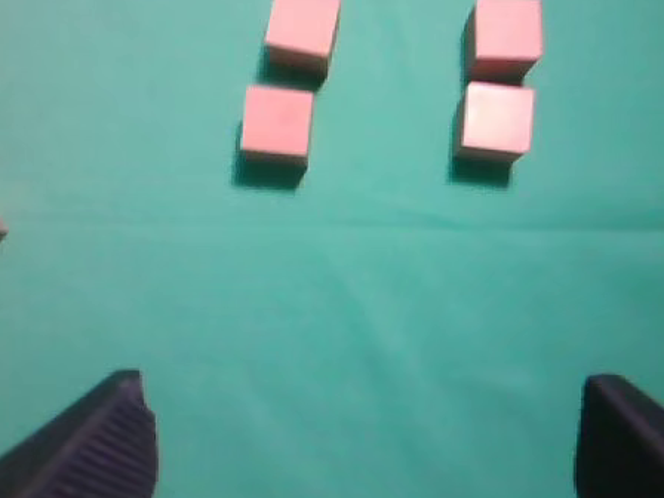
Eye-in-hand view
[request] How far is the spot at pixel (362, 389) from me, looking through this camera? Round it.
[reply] approximately 35 centimetres
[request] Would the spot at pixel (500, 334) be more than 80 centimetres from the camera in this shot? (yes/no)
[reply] no
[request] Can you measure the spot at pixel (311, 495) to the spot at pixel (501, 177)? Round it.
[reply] approximately 18 centimetres
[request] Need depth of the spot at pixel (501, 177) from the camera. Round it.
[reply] approximately 36 centimetres
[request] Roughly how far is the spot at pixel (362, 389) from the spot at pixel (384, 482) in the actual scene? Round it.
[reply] approximately 4 centimetres
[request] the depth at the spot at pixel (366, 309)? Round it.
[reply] approximately 35 centimetres
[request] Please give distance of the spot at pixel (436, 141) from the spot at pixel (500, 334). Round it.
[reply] approximately 10 centimetres
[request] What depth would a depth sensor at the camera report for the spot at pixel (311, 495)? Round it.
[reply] approximately 34 centimetres
